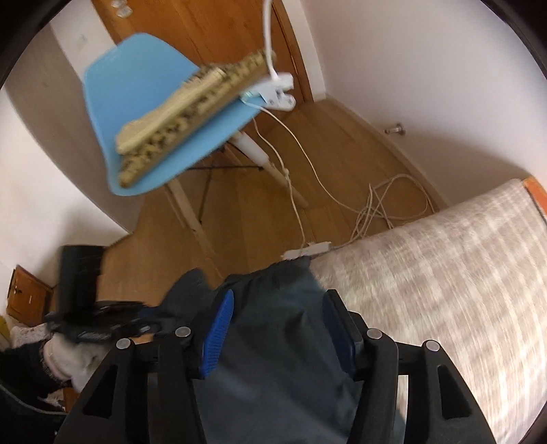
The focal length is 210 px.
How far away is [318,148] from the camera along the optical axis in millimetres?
841

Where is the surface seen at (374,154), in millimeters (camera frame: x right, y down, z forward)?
(401, -324, 735)

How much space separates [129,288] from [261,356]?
939mm

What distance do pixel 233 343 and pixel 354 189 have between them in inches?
25.79

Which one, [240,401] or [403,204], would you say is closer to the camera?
[240,401]

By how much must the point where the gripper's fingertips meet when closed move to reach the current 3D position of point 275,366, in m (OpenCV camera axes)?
(-0.001, 0.072, 0.018)

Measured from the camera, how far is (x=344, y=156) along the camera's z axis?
0.776 meters

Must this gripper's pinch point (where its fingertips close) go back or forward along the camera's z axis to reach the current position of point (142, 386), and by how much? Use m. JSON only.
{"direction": "back", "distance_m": 0.077}

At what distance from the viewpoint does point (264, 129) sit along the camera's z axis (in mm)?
997

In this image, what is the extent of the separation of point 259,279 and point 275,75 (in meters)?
0.346

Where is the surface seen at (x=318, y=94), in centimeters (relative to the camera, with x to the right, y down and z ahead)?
(26.5, -85.4, 105.4)

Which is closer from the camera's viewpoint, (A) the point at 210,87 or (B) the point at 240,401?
(B) the point at 240,401

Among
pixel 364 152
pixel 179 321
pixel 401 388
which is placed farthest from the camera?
pixel 364 152

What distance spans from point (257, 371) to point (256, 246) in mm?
543

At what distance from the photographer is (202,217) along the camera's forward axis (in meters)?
0.835

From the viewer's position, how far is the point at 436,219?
0.192 m

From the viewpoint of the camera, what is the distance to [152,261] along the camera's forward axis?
32.37 inches

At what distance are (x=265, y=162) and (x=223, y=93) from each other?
0.284 meters

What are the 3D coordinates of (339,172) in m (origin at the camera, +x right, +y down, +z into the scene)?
(0.242, -0.234, 0.741)

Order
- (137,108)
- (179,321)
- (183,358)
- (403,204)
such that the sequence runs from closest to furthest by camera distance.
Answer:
1. (183,358)
2. (179,321)
3. (137,108)
4. (403,204)

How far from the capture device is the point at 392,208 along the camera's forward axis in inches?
23.61

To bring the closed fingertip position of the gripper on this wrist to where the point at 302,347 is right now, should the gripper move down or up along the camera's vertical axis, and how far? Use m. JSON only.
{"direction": "down", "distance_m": 0.055}

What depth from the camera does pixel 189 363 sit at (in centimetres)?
6.0

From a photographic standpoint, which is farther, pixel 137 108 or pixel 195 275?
pixel 137 108

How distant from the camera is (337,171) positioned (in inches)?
29.39

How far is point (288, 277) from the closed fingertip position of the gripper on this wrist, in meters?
0.053

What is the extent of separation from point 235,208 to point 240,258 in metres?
0.220
